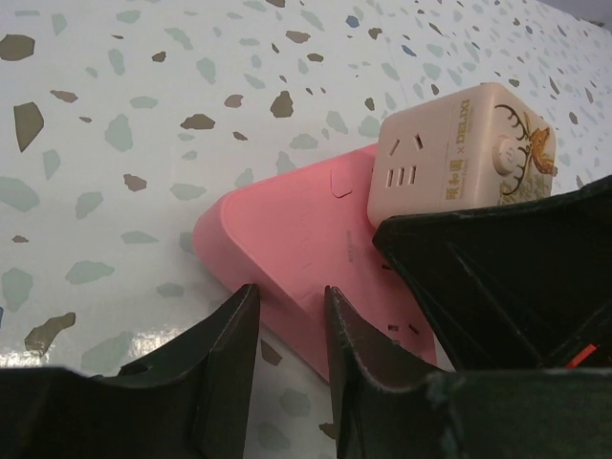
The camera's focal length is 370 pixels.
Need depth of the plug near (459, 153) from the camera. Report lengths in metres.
It's 0.136 metres away.
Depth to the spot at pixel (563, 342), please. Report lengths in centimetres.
I'd say 9.8 centimetres.
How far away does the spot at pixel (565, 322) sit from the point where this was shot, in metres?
0.098 metres or so.
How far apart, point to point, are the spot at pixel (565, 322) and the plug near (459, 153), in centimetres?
About 6.7 centimetres.
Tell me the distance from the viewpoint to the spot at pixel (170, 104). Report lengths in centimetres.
20.5 centimetres from the camera.
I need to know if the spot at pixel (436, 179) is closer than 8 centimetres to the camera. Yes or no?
no
